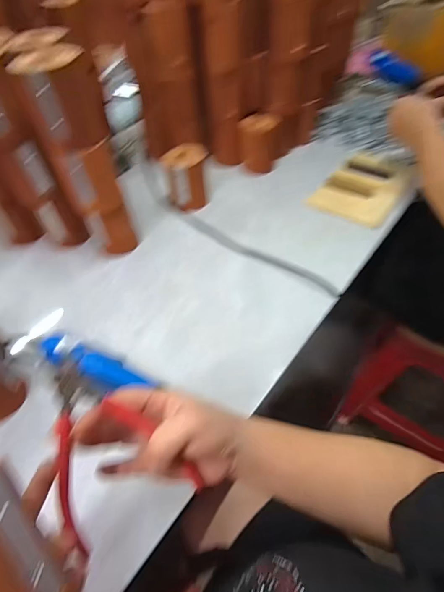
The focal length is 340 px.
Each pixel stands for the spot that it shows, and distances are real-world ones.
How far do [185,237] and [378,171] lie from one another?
0.446m

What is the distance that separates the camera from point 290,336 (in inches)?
19.31

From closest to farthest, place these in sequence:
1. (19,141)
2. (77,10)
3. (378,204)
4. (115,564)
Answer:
(115,564) < (19,141) < (378,204) < (77,10)

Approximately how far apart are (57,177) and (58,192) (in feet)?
0.095

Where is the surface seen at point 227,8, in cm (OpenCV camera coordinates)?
(0.9, -49.5, 57.7)

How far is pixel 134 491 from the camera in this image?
0.359 metres

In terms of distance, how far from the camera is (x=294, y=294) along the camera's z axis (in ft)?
1.746

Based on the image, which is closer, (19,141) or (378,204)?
(19,141)

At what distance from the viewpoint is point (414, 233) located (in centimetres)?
66.1

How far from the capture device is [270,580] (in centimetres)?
22.4

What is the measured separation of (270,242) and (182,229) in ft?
0.562

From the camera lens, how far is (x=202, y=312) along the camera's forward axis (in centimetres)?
52.3

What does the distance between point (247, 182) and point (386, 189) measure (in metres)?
0.281

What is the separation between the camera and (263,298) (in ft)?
1.748

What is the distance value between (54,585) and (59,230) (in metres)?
0.537

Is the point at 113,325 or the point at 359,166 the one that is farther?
the point at 359,166

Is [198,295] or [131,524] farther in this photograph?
[198,295]

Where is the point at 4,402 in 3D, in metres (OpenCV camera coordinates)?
(-0.277, 0.136, 0.428)

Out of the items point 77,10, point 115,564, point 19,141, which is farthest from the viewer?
point 77,10

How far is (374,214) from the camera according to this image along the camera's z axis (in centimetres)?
64.4

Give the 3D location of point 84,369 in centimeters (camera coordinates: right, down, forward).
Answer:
(-16.7, 8.9, 40.7)

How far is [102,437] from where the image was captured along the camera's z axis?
0.902 feet

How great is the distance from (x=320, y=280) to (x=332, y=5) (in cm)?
63.2
